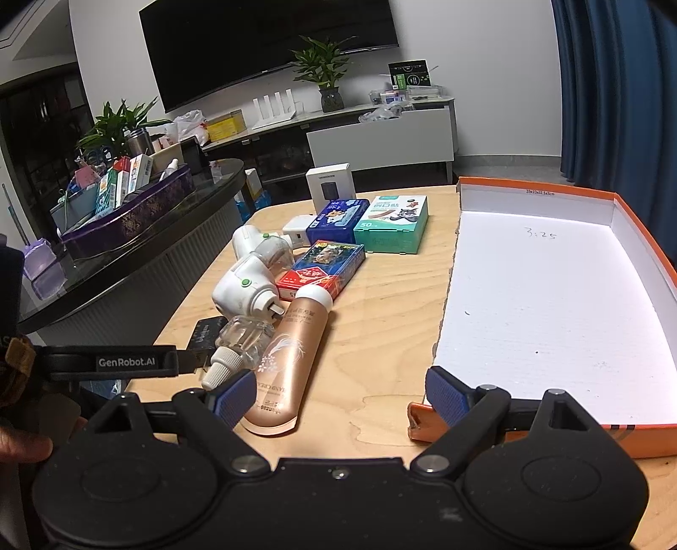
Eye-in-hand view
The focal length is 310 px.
Prompt: Tell me how far it is between the point at (205, 255) and the point at (405, 119). Give it in inches. Use a full sentence.
Response: The actual distance between the point at (205, 255) and the point at (405, 119) is close to 37.6 in.

Prompt: What's the distance to the point at (479, 126) from the camera position, in inches? Use a full sentence.
Response: In camera coordinates, the point at (479, 126) has a depth of 56.6 in.

Prompt: Check whether the distance from the camera to the point at (405, 119) exceeds 23 in. Answer yes or no.
Response: Yes.

Prompt: Could you estimate how far the point at (539, 380) is from the camera, in inches? Use a full sentence.
Response: The distance between the lens and the point at (539, 380) is 7.3 in.

Prompt: Checking: how far is the point at (442, 447) from my camera right now, in inches? Use a full sentence.
Response: The point at (442, 447) appears at a camera distance of 2.5 in.

